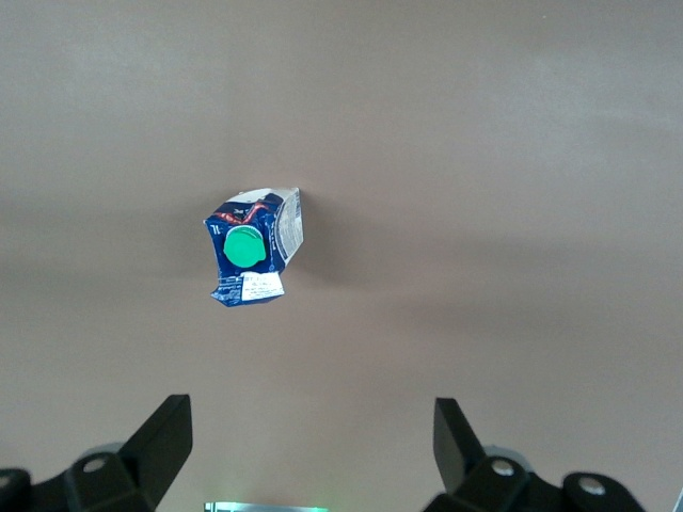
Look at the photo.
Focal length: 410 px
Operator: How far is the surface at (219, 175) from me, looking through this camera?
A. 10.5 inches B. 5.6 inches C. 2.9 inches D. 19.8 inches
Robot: D
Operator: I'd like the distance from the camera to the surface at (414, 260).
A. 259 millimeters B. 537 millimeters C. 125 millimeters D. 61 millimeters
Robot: B
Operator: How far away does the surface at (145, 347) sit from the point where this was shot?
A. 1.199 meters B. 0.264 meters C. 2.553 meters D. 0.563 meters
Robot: D
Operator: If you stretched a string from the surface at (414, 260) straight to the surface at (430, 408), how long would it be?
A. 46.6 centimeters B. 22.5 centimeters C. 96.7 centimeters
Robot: B
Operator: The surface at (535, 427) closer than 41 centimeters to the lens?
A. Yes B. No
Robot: B
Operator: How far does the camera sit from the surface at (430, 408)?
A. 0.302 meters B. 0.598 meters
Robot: B
